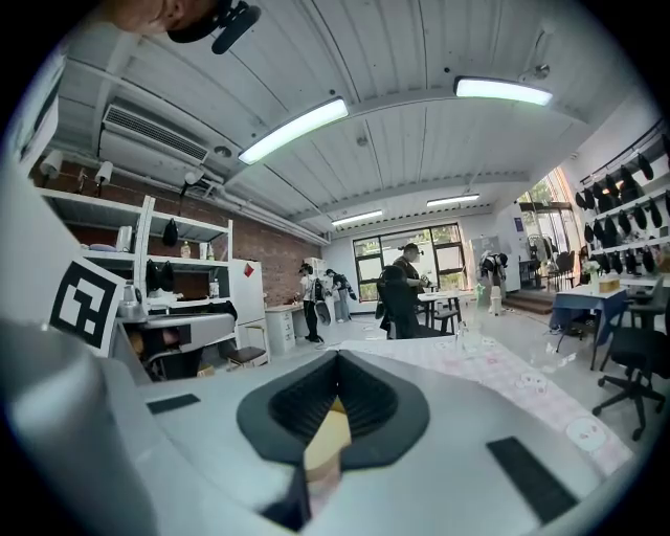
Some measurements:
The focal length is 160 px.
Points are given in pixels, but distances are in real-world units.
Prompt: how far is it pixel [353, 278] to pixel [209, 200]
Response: Roughly 4.15 m

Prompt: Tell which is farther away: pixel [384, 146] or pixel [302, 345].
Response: Pixel [302, 345]

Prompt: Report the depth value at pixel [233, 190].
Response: Roughly 2.40 m

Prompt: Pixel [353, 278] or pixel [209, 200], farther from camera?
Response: Pixel [353, 278]

